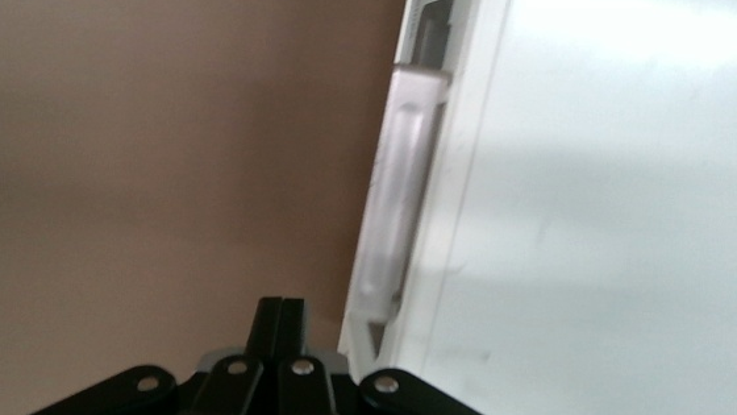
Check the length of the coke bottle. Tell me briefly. This photo doesn't show any coke bottle.
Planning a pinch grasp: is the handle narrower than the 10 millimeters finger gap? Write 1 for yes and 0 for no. 0
